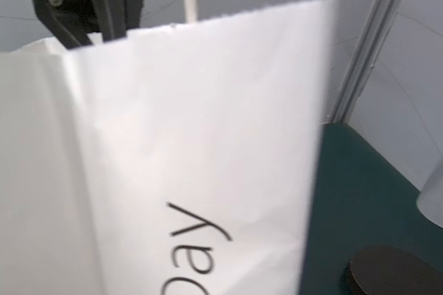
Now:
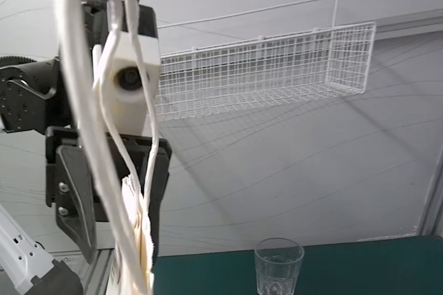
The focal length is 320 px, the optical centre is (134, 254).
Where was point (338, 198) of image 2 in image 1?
hidden
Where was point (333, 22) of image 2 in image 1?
out of view
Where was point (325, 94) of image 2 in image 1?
out of view
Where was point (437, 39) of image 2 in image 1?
out of view
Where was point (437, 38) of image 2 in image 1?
out of view
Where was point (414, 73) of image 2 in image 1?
out of view
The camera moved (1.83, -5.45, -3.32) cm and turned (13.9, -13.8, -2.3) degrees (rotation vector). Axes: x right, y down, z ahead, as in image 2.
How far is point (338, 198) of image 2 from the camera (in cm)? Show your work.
Match in image 1: hidden, so can't triangulate
Depth by eye ~ 70.2 cm
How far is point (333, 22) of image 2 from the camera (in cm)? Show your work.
Match in image 1: out of view, so can't triangulate
Depth by eye ~ 55.6 cm
